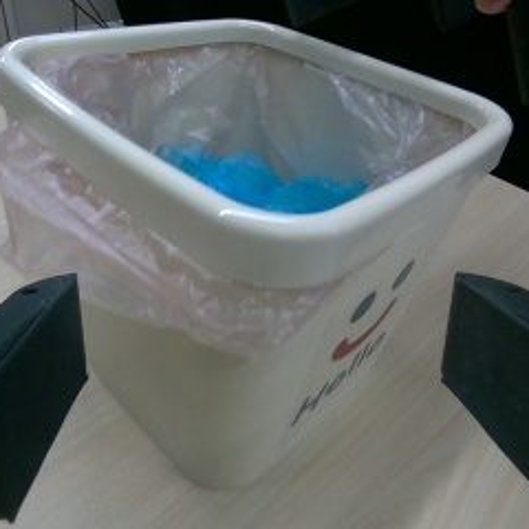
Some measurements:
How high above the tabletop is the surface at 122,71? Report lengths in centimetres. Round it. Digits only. 14
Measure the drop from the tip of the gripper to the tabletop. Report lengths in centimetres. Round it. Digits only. 15
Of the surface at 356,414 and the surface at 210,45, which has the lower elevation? surface at 356,414
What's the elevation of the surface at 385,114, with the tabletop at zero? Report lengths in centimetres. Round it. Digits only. 13
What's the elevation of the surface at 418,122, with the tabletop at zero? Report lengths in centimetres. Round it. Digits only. 14
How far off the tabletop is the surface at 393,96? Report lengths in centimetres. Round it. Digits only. 14
